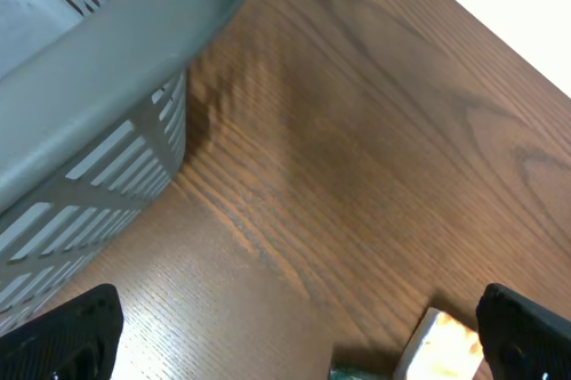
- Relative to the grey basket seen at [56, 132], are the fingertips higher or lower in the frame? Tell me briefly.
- The fingertips are lower in the frame.
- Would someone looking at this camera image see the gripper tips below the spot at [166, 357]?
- No.
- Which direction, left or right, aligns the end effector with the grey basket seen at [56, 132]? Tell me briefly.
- Relative to my fingers, the grey basket seen at [56, 132] is on my left.
